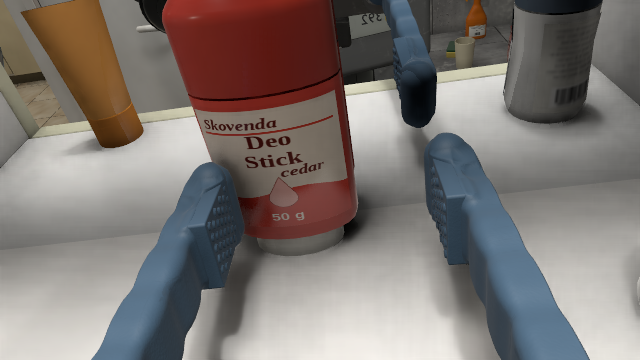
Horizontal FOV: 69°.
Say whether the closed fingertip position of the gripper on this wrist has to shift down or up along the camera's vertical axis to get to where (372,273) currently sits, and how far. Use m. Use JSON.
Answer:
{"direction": "down", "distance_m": 0.035}

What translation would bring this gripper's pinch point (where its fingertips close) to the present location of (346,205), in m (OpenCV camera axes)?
(0.007, 0.007, 0.015)

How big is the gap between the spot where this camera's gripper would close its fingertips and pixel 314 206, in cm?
1.3

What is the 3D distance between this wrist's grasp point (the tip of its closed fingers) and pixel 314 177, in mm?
7

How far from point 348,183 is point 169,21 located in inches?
3.47

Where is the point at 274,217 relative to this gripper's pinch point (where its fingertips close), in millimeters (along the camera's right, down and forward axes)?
(-22, 12, 12)

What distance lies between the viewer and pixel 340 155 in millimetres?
177

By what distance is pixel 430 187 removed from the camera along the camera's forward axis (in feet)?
0.546

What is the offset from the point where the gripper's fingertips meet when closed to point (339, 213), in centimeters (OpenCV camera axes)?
(0.4, 1.0, 1.5)

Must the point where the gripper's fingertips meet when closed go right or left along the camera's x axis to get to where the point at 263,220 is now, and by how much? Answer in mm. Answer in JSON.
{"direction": "left", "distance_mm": 27}

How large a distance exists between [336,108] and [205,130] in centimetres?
4.9

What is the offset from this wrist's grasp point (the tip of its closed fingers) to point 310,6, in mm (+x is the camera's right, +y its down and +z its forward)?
(-7, -57, -33)

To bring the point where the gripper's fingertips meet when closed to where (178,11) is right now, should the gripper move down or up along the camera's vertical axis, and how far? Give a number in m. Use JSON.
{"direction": "up", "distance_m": 0.056}

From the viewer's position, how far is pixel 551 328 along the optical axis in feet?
0.291

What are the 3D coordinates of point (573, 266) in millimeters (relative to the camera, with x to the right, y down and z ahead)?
(97, 33, 178)

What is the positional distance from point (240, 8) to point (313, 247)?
10.4cm

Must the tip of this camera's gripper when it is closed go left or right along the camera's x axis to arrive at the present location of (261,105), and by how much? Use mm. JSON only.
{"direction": "left", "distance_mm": 24}

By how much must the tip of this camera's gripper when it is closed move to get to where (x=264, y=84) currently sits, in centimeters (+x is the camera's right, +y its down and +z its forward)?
(-2.2, -3.5, -2.3)

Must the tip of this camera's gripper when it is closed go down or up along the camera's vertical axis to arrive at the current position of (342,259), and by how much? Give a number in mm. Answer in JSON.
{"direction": "down", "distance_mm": 30}

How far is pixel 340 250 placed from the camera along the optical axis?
203 millimetres
